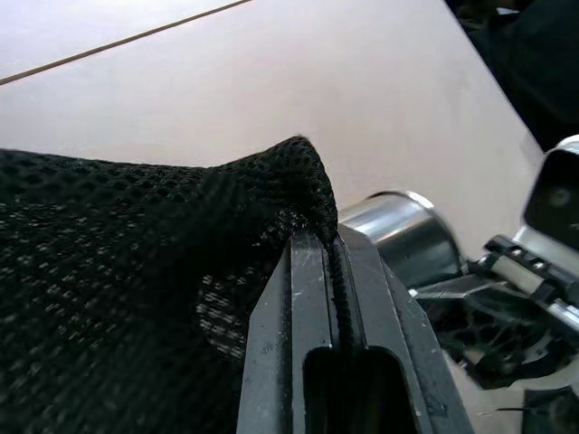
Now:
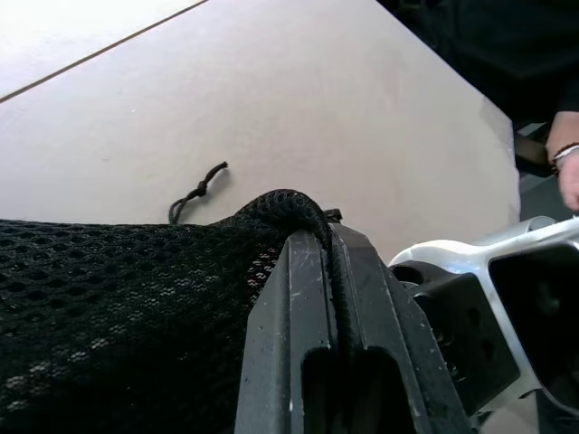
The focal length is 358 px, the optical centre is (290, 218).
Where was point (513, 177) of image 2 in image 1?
hidden
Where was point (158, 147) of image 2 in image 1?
[281, 102]
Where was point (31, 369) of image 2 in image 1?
on the gripper
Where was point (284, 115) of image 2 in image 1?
[380, 101]
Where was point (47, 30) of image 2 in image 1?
out of view
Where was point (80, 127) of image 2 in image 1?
[224, 67]
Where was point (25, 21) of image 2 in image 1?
out of view
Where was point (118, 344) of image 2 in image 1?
on the gripper
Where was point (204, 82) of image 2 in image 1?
[320, 53]
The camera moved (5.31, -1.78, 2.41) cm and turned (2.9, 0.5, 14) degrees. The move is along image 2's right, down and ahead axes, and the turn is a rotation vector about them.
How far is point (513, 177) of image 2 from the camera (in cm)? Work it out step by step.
In image 1: hidden, so can't triangulate
Depth ≈ 45.9 cm
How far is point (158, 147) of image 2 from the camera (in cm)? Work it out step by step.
In image 1: (281, 102)
Lens distortion: small
Corrected for the turn = (281, 102) rotated by (-2.9, -0.5, -14) degrees = (253, 127)
Parallax in x = 253 - 158 = 95 px
Pixels from centre = 253 - 290 = -37 px
Depth = (focal length · move right - pixels from centre · move ahead) / parallax = (358 · 5.31 - (-37) · 2.41) / 95 = (1900.98 - (-89.17)) / 95 = 1990.15 / 95 = 20.9 cm
